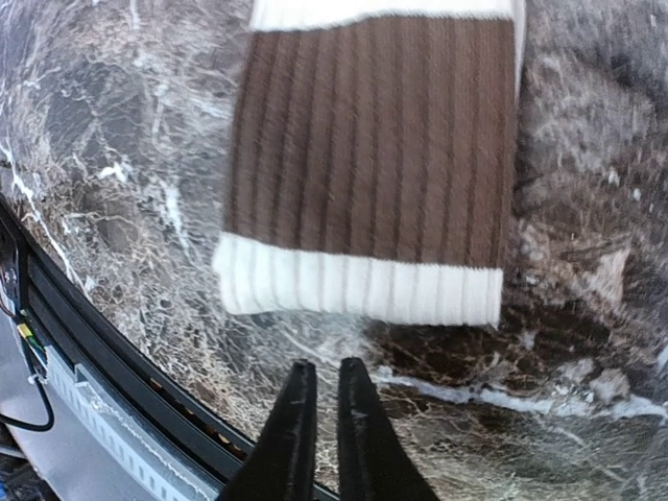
Which object has the greater depth, pixel x=590, y=267 or pixel x=451, y=481? Reply in plain English.
=> In this photo, of pixel x=590, y=267 and pixel x=451, y=481, the more distant one is pixel x=451, y=481.
which is nearer, pixel x=605, y=409 or pixel x=78, y=379
Reply in plain English.
=> Of pixel x=605, y=409 and pixel x=78, y=379, nearest the camera position is pixel x=605, y=409.
What's the range from the camera to pixel x=257, y=351? Reply in plain English.
=> Pixel x=257, y=351 sits 13.0 cm from the camera.
the depth at pixel x=297, y=50? Reply in plain English.
=> From the viewpoint of this photo, pixel x=297, y=50 is 9.3 cm away.
Not the pixel distance, the real one: how far is pixel x=590, y=267 from pixel x=257, y=351? Reply in plain English.
=> Measured in 3D, the distance from pixel x=590, y=267 to pixel x=257, y=351 is 11.5 cm.
Using depth, how far is pixel x=78, y=379 from pixel x=451, y=481? Reply in plain English.
=> A straight line from pixel x=78, y=379 to pixel x=451, y=481 would be 24.2 cm long.
What's the length of the vector from pixel x=297, y=50 to pixel x=262, y=66? Reply in plain English.
=> The real-world distance between pixel x=297, y=50 and pixel x=262, y=66 is approximately 1.2 cm.
